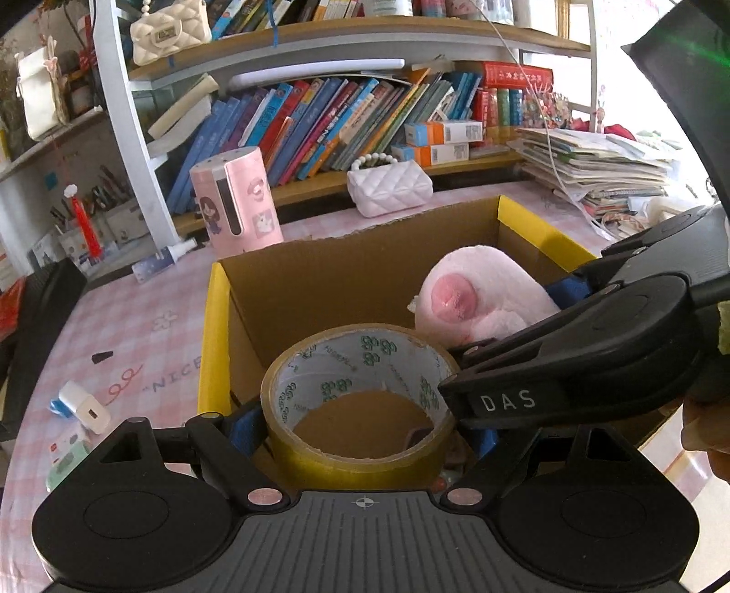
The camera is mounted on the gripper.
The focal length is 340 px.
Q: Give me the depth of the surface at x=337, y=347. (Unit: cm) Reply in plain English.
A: In this image, the depth of the surface at x=337, y=347 is roughly 15.2 cm.
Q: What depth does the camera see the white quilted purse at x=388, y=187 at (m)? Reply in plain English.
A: The distance between the lens and the white quilted purse at x=388, y=187 is 0.490 m.
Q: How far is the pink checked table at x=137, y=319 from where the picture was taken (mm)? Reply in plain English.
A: The camera sees the pink checked table at x=137, y=319 at a depth of 385 mm.
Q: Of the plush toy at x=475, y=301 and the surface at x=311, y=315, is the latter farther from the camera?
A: Yes.
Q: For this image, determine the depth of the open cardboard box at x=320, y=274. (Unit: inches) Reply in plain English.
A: The distance from the camera to the open cardboard box at x=320, y=274 is 9.9 in.
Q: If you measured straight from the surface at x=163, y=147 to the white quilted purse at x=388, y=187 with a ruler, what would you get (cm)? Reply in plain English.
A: As the crow flies, the surface at x=163, y=147 to the white quilted purse at x=388, y=187 is 37.5 cm.
